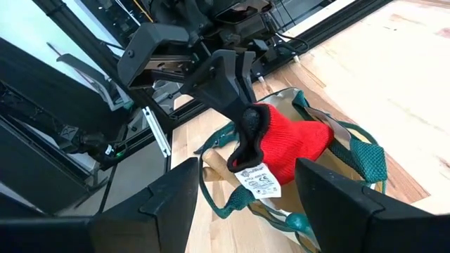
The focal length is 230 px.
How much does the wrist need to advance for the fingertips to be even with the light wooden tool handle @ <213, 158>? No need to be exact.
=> 117 millimetres
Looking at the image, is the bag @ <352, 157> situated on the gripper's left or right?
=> right
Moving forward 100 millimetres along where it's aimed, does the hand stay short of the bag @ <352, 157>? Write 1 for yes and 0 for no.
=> 0
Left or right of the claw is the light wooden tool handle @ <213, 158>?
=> left
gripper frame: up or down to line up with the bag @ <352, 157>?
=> down
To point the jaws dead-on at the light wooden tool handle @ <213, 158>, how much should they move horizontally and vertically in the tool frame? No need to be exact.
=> 28 millimetres to the left, 60 millimetres down
